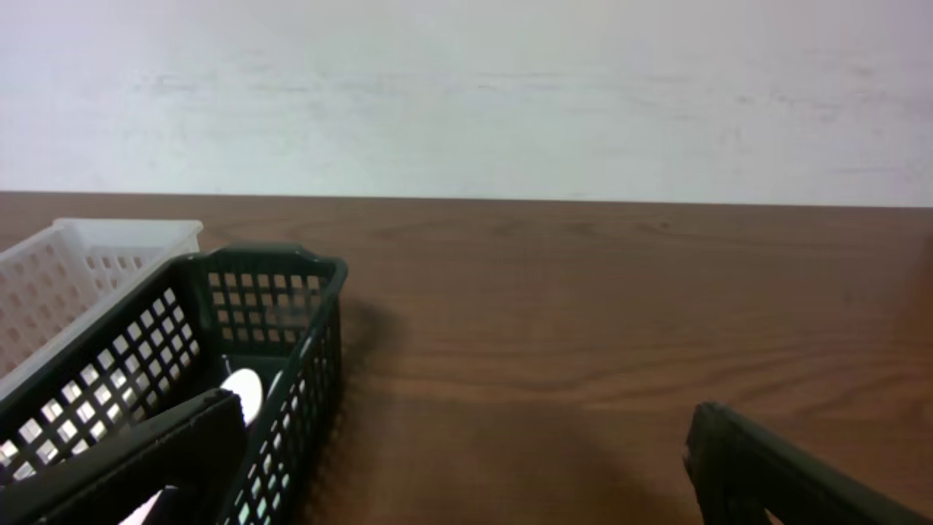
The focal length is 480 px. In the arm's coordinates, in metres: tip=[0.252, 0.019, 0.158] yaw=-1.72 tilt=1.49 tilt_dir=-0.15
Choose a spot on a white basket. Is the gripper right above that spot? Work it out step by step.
White basket: at (73, 269)
Spot straight below the gripper: below the image
Offset right in the image ≈ -0.305 m
Offset up in the image ≈ 0.244 m
Image right, in the arm's axes = (cos(yaw), sin(yaw)) = (cos(-1.72), sin(-1.72)) = (-0.149, -0.989)
Image up, in the arm's axes = (-sin(yaw), cos(yaw)) = (0.989, -0.149)
Move = offset right · image right + offset up · image up = -0.305 · (-0.149, -0.989) + 0.244 · (0.989, -0.149) = (0.287, 0.265) m
New position = tip + move = (0.252, 0.019) + (0.287, 0.265) = (0.539, 0.284) m
Distance to move = √(0.287² + 0.265²) = 0.391 m
Lined up (within 0.02 m)? 0.391 ≥ 0.02, so no
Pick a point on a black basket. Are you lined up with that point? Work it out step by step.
Black basket: at (231, 311)
Spot straight below the gripper: below the image
Offset right in the image ≈ -0.172 m
Offset up in the image ≈ 0.210 m
Image right, in the arm's axes = (cos(yaw), sin(yaw)) = (cos(-1.72), sin(-1.72)) = (-0.149, -0.989)
Image up, in the arm's axes = (-sin(yaw), cos(yaw)) = (0.989, -0.149)
Move = offset right · image right + offset up · image up = -0.172 · (-0.149, -0.989) + 0.210 · (0.989, -0.149) = (0.233, 0.139) m
New position = tip + move = (0.252, 0.019) + (0.233, 0.139) = (0.485, 0.158) m
Distance to move = √(0.233² + 0.139²) = 0.271 m
Lined up (within 0.02 m)? 0.271 ≥ 0.02, so no
